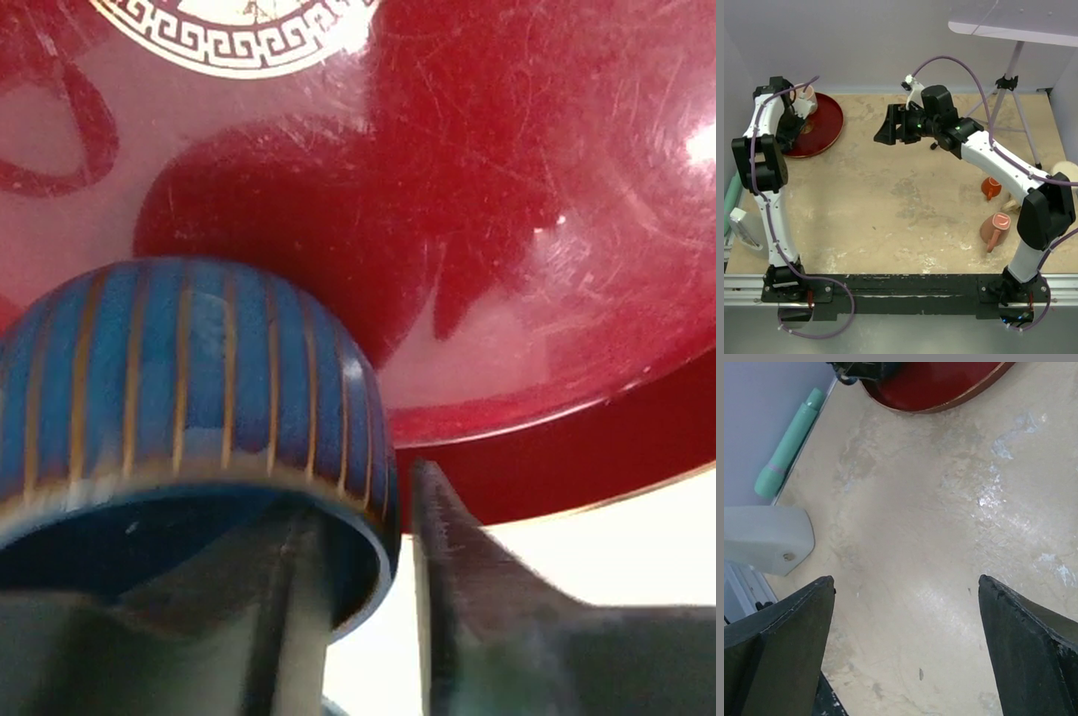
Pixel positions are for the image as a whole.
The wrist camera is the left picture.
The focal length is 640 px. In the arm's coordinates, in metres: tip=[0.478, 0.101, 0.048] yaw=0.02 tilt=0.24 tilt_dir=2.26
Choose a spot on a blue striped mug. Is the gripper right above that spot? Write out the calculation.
Blue striped mug: pixel (171, 374)
Spot straight below the gripper: (375, 468)
Gap right in the picture ≈ -0.028 m
Gap up in the picture ≈ 0.045 m
Picture right, in the arm's axes = (cos(yaw), sin(yaw)) = (cos(0.02), sin(0.02)) = (1.000, 0.020)
Picture up, in the arm's axes = (-sin(yaw), cos(yaw)) = (-0.020, 1.000)
Move = gap right * picture right + gap up * picture up = -0.028 * (1.000, 0.020) + 0.045 * (-0.020, 1.000) = (-0.029, 0.044) m
New position = tip + move = (0.478, 0.101) + (-0.029, 0.044) = (0.449, 0.145) m
Length of the move = sqrt((-0.029)^2 + 0.044^2) = 0.053 m
Lined up (within 0.02 m)? 0.053 >= 0.02, so no
